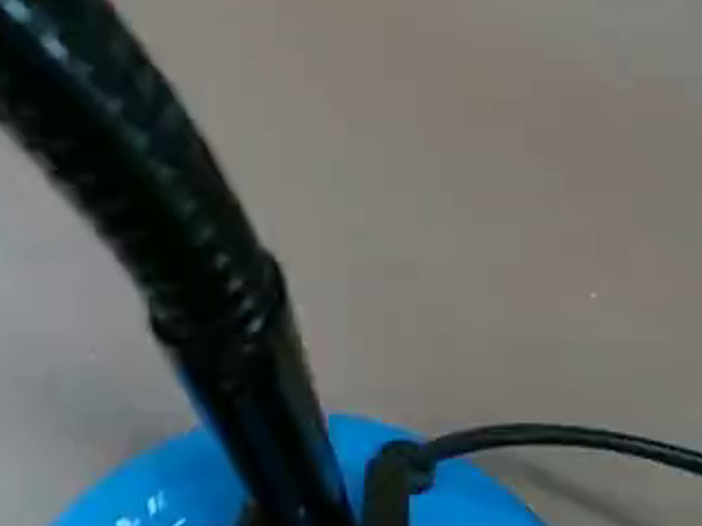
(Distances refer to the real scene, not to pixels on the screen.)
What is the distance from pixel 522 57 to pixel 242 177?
8.9cm

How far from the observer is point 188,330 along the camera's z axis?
0.233 feet

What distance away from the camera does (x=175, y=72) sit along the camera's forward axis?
0.268m

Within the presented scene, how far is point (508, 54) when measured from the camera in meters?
0.251

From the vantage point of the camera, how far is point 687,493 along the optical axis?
0.189 meters

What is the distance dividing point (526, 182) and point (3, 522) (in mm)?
153

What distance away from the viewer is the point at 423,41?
0.850 ft

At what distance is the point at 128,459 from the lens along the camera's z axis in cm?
21.1

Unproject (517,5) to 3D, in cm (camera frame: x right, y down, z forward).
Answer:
(5.1, -7.9, 26.0)

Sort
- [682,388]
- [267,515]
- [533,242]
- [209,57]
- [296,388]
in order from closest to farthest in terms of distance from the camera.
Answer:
[296,388]
[267,515]
[682,388]
[533,242]
[209,57]

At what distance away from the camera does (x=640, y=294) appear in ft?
0.693

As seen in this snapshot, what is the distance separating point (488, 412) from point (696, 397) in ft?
0.156

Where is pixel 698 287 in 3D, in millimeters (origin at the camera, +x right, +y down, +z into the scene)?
(85, 6, 210)

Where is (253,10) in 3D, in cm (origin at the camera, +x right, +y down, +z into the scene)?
(-3.1, -8.2, 27.5)

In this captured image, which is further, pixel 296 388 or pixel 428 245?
pixel 428 245

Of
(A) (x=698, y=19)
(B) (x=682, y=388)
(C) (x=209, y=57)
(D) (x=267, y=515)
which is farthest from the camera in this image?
(C) (x=209, y=57)

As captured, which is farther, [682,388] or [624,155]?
[624,155]

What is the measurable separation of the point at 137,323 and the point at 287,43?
0.098 m

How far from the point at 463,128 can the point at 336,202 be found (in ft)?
0.138

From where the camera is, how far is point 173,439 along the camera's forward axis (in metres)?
0.195

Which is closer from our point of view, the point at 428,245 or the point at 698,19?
the point at 428,245

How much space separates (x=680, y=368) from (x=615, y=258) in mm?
32

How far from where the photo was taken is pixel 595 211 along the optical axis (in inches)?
8.80
